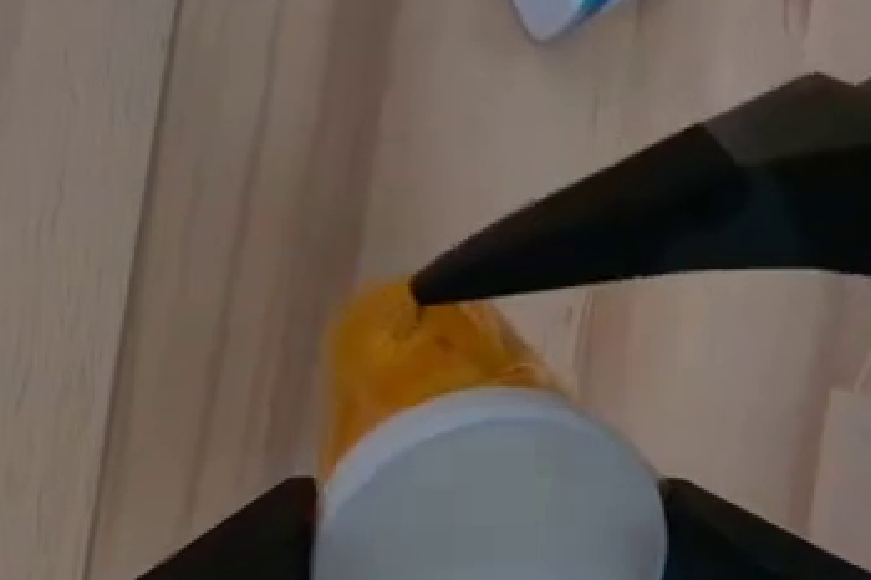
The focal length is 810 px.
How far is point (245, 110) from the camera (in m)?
0.333
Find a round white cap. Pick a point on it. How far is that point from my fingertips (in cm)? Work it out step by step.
Where the fingertips would meet: at (496, 525), depth ≈ 11.0 cm
Round white cap: at (491, 541), depth ≈ 9.6 cm
Forward = object depth - fingertip depth = 9.6 - 11.0 = -1.4 cm
Right of the fingertips ≈ -0.2 cm
Down from the fingertips ≈ 0.0 cm
Distance = √(forward² + right² + down²) = √((-1.4)² + (-0.2)² + 0.0²) = 1.4 cm
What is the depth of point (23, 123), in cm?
17.9
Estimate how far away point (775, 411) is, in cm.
40.2
